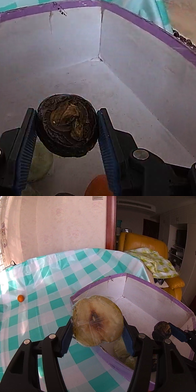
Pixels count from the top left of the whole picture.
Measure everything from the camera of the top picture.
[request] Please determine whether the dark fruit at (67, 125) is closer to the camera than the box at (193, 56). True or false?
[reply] true
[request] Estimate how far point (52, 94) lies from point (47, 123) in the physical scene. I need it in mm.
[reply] 203 mm
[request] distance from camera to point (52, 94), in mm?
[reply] 307 mm
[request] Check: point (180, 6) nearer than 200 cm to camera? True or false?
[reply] true
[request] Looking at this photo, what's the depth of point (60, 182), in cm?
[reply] 21.5 cm
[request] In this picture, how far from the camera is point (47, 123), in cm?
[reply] 10.9 cm
